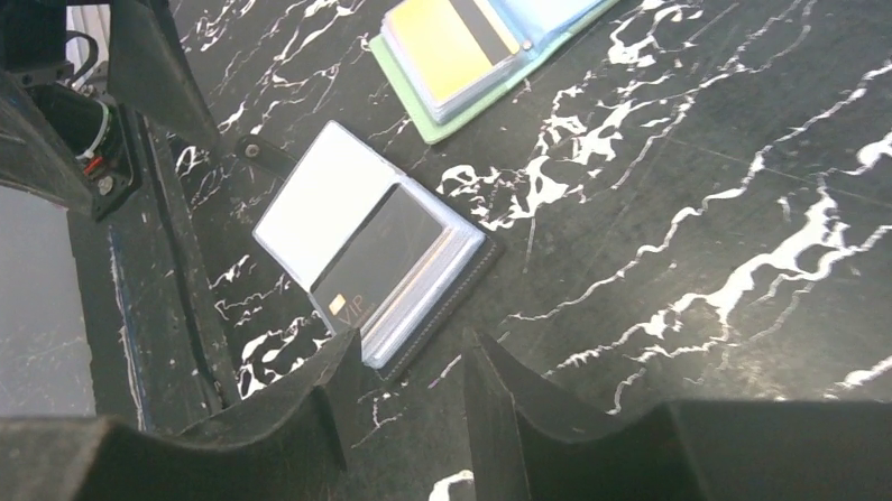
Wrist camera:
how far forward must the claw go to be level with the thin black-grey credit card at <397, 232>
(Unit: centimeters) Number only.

11.2

